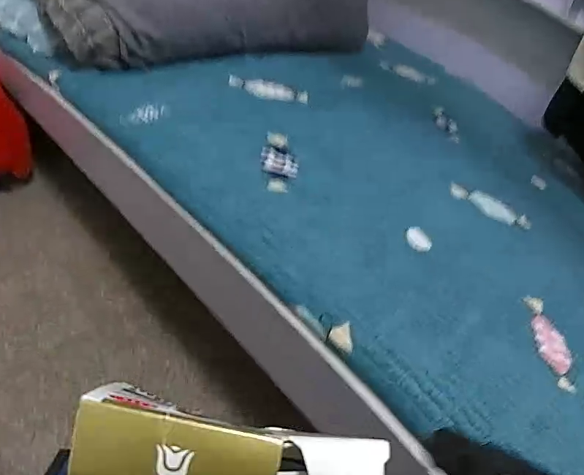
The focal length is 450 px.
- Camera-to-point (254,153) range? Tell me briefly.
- The depth is 74.5 cm.
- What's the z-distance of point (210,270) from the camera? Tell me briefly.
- About 63.6 cm from the camera.
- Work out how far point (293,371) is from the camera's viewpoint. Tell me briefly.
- Somewhere near 56.8 cm.
